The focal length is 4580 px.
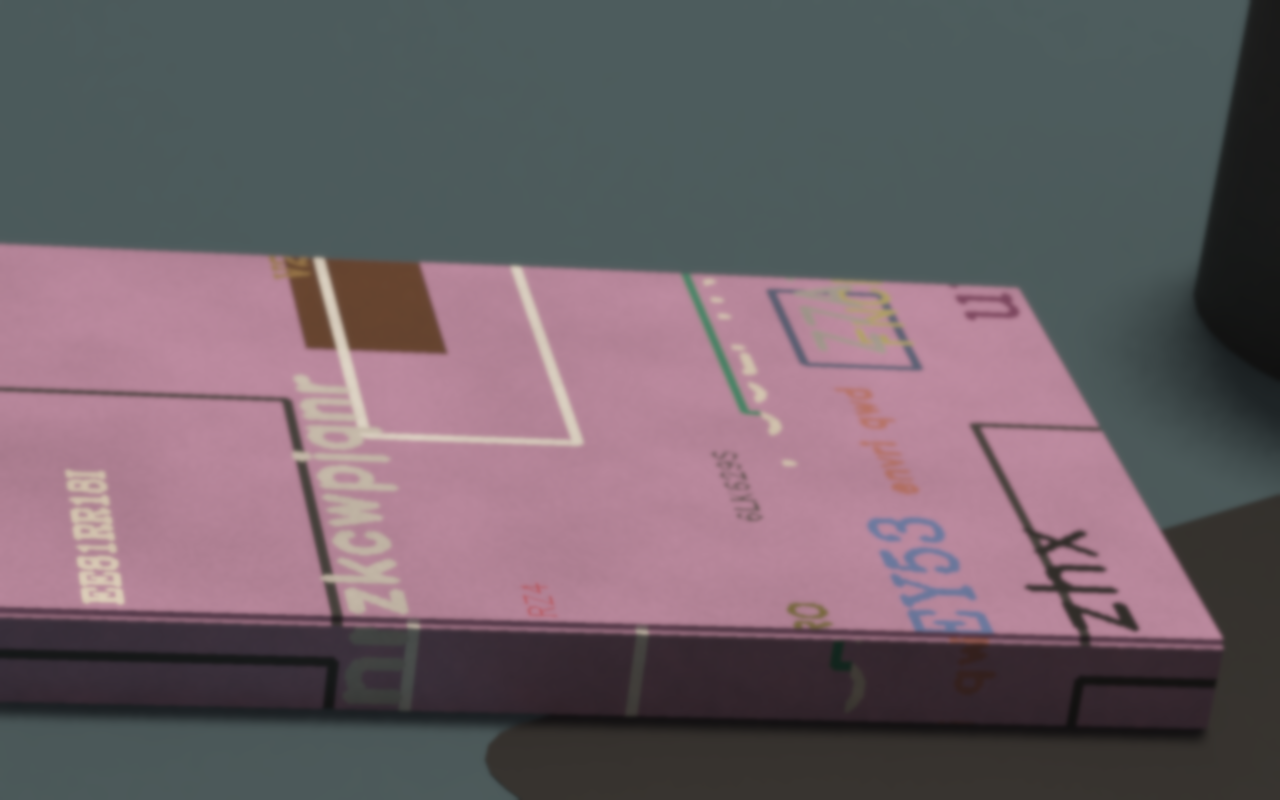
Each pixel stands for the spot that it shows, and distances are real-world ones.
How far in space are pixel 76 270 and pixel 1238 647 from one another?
0.186 m

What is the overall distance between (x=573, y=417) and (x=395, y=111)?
0.497 feet

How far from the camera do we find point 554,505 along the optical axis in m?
0.650

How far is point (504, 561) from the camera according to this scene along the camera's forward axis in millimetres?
633

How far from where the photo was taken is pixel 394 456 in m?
0.658

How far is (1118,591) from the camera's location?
2.125ft

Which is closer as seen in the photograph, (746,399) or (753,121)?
(746,399)

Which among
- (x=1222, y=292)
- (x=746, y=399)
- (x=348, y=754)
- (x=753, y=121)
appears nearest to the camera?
(x=348, y=754)

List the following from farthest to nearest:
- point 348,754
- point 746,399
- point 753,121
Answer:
point 753,121 → point 746,399 → point 348,754

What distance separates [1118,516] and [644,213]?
0.144m

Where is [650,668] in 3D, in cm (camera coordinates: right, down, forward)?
(0.1, 3.7, 62.3)

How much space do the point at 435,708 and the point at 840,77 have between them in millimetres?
266

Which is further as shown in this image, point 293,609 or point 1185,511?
point 1185,511

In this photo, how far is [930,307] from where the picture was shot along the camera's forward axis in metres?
0.730

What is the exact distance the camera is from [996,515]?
2.182ft

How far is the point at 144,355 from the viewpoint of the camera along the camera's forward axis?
2.225 feet

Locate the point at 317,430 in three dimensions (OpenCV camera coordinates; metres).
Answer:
(-0.047, 0.004, 0.663)

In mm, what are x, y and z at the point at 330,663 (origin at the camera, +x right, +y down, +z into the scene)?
(-42, 35, 614)

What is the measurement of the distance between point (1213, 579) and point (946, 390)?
51 mm

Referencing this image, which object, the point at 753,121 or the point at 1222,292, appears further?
the point at 753,121

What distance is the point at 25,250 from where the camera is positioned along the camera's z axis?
27.82 inches

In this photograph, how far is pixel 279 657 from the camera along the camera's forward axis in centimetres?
61.3

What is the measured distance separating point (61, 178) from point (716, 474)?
157 mm
